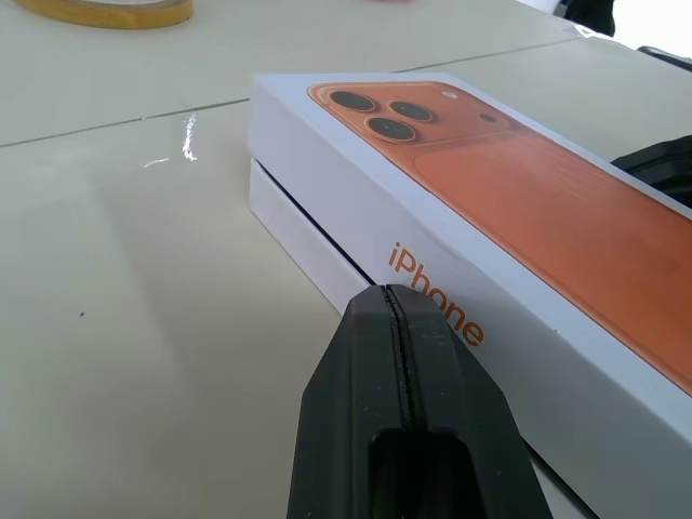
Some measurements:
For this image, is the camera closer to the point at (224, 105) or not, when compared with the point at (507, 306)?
no
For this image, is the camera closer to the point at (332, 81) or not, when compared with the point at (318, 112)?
no
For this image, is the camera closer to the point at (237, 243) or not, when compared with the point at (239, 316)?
no
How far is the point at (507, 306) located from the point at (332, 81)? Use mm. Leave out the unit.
98
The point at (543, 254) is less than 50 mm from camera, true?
no
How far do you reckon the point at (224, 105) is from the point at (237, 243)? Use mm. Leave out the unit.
103
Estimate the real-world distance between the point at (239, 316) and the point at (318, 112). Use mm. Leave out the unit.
63
